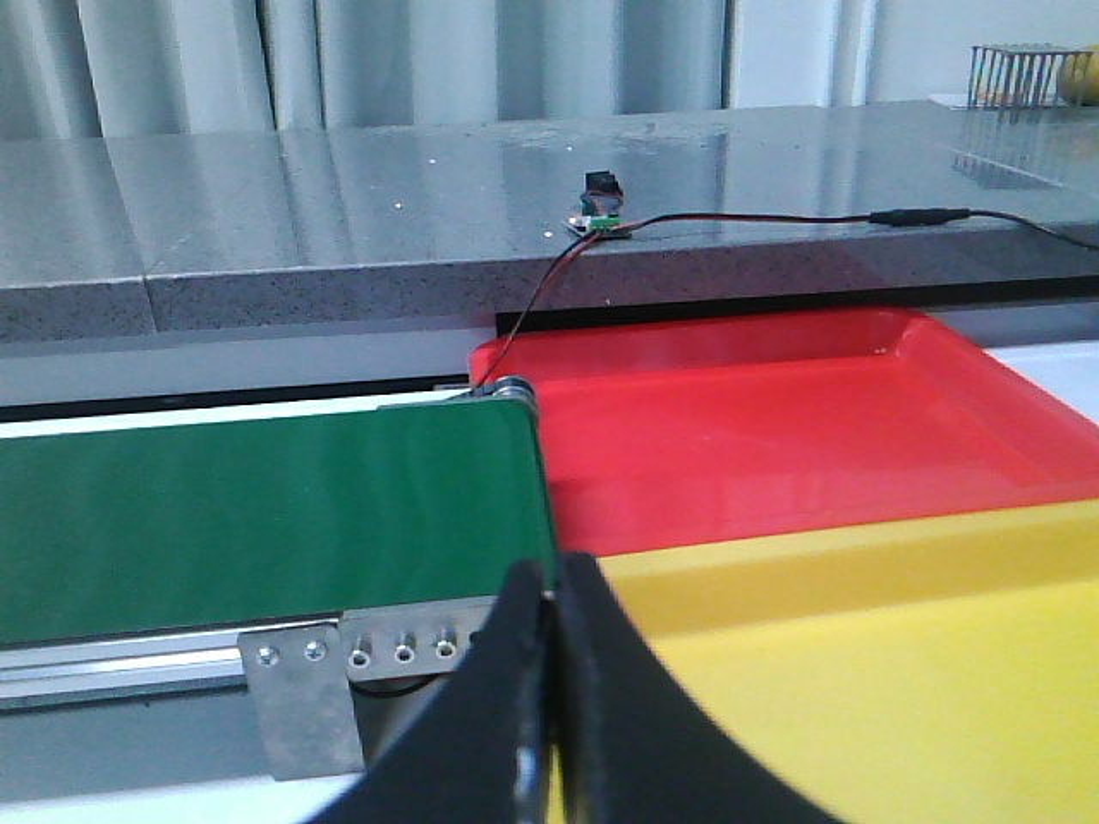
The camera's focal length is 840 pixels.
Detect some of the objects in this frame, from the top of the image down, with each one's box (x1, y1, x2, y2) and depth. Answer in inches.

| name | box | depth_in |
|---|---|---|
| black wire basket | [967, 43, 1092, 110] | 42.7 |
| yellow round object | [1058, 45, 1099, 105] | 41.3 |
| red tray | [495, 309, 1099, 554] | 20.8 |
| green board | [0, 398, 555, 645] | 13.2 |
| yellow tray | [601, 501, 1099, 824] | 13.6 |

